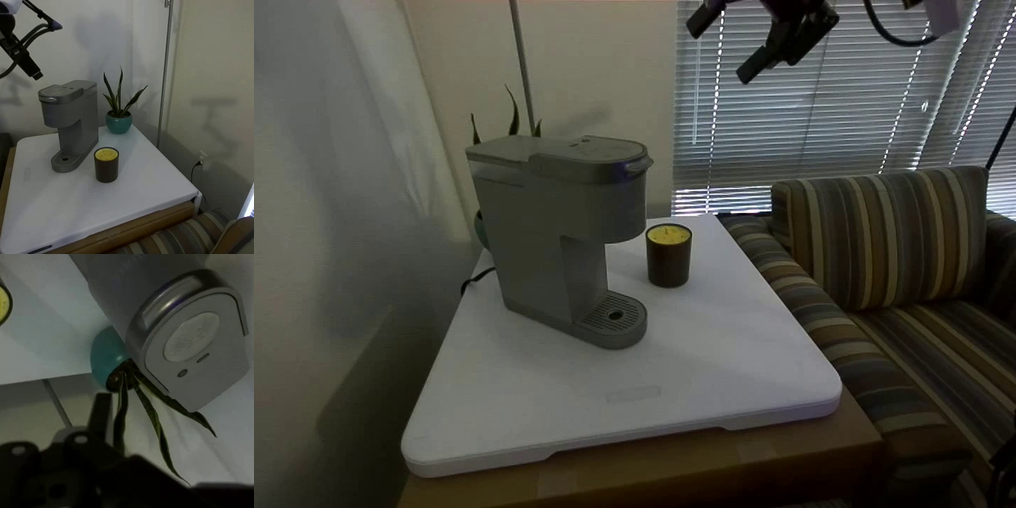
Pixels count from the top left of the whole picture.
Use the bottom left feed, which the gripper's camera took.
[request] From where the camera stands, is the point at column 99, row 254 or the shiny handle at column 171, row 301 closer?
[reply] shiny handle at column 171, row 301
[request] From where the camera stands, is the point at column 50, row 428 or the point at column 76, row 290 closer?
[reply] point at column 76, row 290
[request] From where the camera stands, is the point at column 188, row 453 or the point at column 172, row 296 closer?
[reply] point at column 172, row 296
[request] From where the camera stands, is the point at column 129, row 335 or the point at column 99, row 340 closer?
[reply] point at column 129, row 335
[request] Straight-line distance, the shiny handle at column 171, row 301 to the point at column 76, row 290 in m? Just the number.
[reply] 0.365
[request] Determine the distance from the point at column 99, row 340 to the point at column 129, row 335. I need it in m. Just the number.
[reply] 0.413
[request] Can you estimate how far the point at column 172, row 296 is from the point at column 50, row 428 in m? Just the number.
[reply] 0.993
